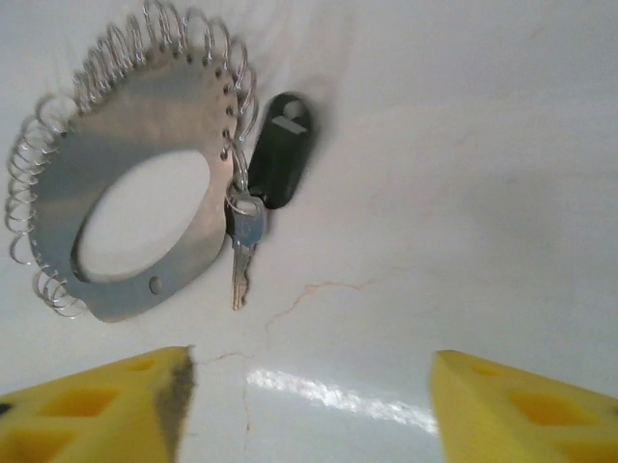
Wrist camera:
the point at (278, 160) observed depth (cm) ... 14.9
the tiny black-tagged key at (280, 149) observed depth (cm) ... 14.7
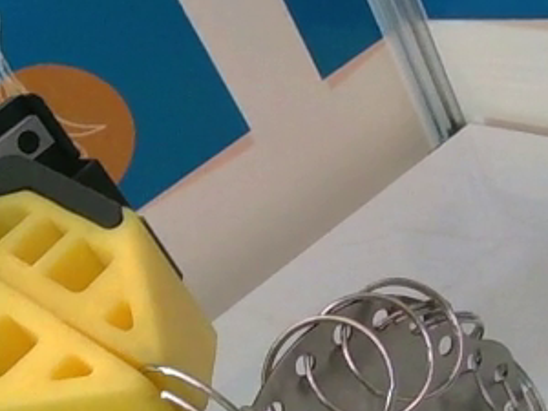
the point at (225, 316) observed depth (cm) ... 76.9
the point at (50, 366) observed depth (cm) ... 11.4
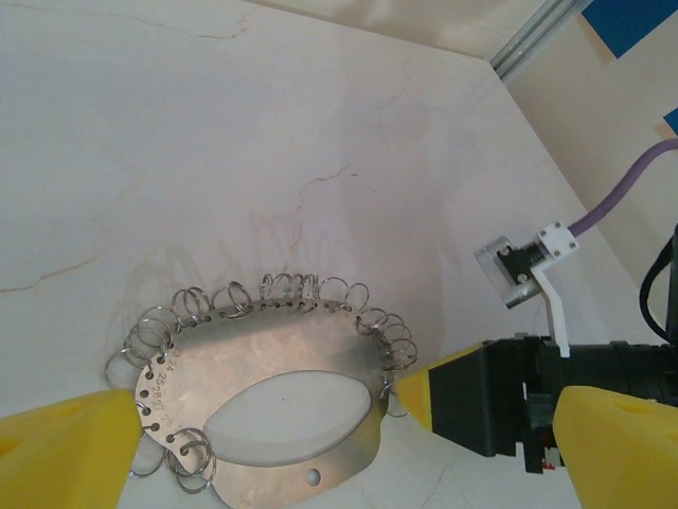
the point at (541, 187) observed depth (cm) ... 56.7
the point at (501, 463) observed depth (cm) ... 31.0
